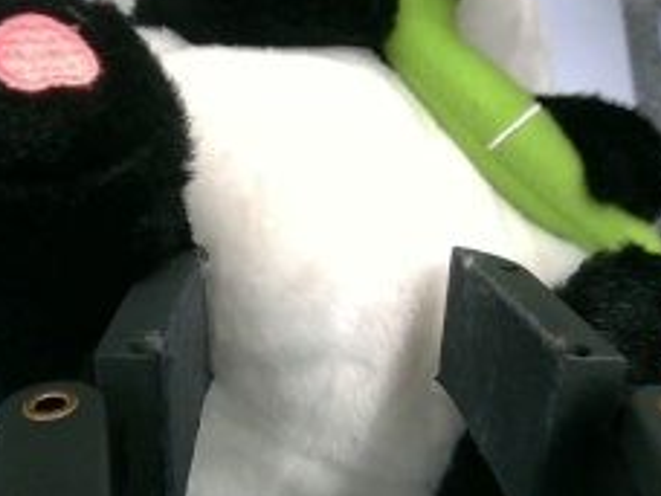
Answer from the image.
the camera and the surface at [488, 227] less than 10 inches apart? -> yep
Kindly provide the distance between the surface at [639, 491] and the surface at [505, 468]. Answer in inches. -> The surface at [505, 468] lies at a distance from the surface at [639, 491] of about 0.8 inches.
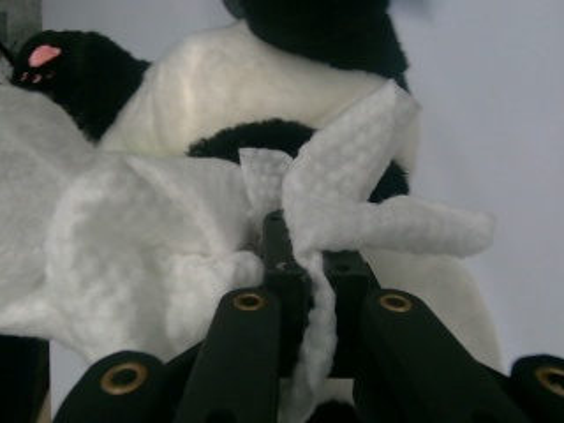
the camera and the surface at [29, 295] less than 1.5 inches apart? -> nope
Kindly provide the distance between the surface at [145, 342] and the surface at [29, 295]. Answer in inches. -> The surface at [29, 295] lies at a distance from the surface at [145, 342] of about 1.4 inches.
